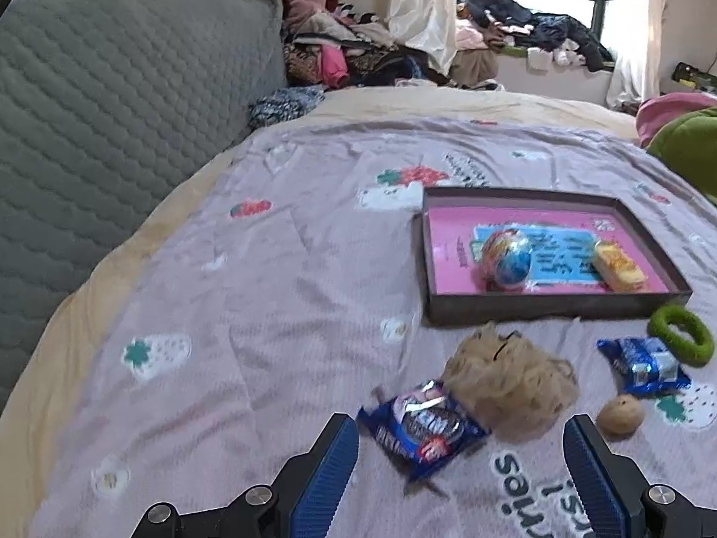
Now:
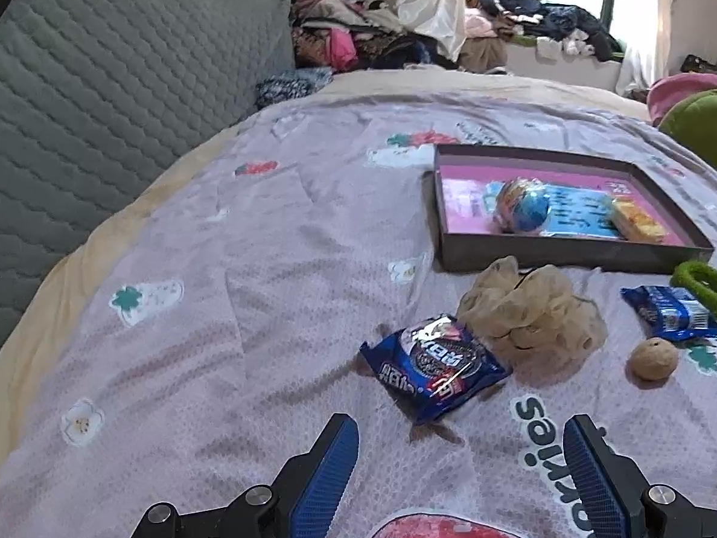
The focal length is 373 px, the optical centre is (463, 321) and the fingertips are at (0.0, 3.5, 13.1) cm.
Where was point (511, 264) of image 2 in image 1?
[492, 332]
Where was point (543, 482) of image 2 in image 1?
[516, 528]
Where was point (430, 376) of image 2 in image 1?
[420, 443]
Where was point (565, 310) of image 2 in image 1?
[538, 381]
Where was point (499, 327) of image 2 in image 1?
[479, 395]
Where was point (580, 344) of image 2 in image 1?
[551, 408]
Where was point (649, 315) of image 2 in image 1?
[622, 368]
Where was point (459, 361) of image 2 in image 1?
[445, 427]
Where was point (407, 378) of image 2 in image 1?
[400, 444]
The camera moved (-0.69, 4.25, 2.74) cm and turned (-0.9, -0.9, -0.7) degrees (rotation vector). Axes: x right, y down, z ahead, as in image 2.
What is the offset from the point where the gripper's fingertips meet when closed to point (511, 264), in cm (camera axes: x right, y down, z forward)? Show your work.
In image 1: (492, 332)
Lens distortion: small
Corrected for the turn = (492, 332) rotated by (0.9, 0.9, 0.7) degrees = (498, 327)
Parallax in y = 327 − 264 = 63 px
Pixels from centre = 327 − 321 = 6 px
Depth = (focal length × move down − pixels from centre × move ahead) ÷ parallax = (373 × 4.25 − 6 × 2.74) ÷ 63 = (1585.25 − 16.44) ÷ 63 = 1568.81 ÷ 63 = 24.9 cm
Right of the camera = (x − centre x) × depth ÷ focal length = (511 − 463) × 24.9 ÷ 373 = 3.2 cm
Down from the camera = (y − centre y) × depth ÷ focal length = (264 − 321) × 24.9 ÷ 373 = -3.8 cm
Offset = (right, down, depth) − fingertips = (3.2, -3.8, 24.9) − (0.0, 3.5, 13.1) = (3.2, -7.3, 11.8) cm
Would closing now pinch that exact spot? no
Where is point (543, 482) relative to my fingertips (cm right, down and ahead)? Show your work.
In image 1: (516, 528)
Lens distortion: too large to triangulate
Depth ≈ 17.9 cm
Right of the camera ≈ 4.2 cm
Down from the camera ≈ 8.4 cm
Offset = (right, down, depth) − fingertips = (4.2, 8.4, 17.9) − (0.0, 3.5, 13.1) = (4.2, 4.9, 4.8) cm
Would closing now pinch that exact spot? no
